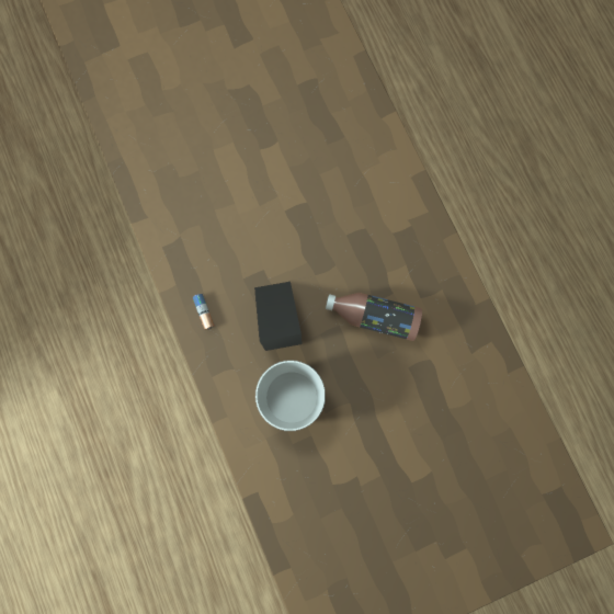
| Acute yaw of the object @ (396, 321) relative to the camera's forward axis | 75° |
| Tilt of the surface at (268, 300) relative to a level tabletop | 50° |
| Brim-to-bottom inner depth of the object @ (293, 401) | 9.9 centimetres |
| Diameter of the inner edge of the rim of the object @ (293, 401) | 11.9 centimetres |
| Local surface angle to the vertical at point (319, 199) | 90° |
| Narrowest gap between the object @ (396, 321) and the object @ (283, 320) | 5.7 centimetres |
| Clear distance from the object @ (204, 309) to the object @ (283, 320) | 9.0 centimetres |
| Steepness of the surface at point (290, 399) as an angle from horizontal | 0° |
